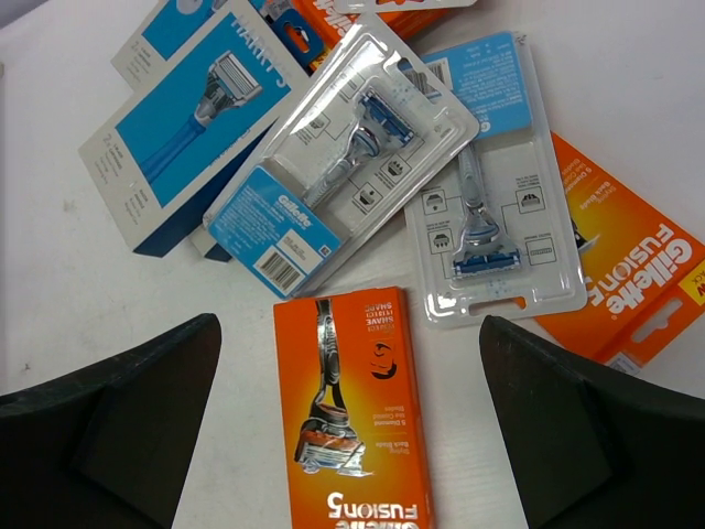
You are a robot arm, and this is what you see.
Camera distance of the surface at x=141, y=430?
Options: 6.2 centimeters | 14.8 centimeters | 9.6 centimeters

9.6 centimeters

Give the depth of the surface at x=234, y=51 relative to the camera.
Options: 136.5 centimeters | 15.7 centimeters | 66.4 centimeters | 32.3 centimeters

32.3 centimeters

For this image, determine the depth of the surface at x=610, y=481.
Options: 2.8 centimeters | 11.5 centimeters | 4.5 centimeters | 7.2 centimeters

7.2 centimeters

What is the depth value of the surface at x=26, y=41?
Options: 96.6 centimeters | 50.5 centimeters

50.5 centimeters

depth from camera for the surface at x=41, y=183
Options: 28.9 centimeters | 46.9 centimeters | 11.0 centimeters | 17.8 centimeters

46.9 centimeters

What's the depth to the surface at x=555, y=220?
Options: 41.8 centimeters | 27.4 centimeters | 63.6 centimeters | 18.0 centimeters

27.4 centimeters

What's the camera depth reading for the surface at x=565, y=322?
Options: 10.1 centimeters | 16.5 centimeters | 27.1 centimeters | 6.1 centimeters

27.1 centimeters

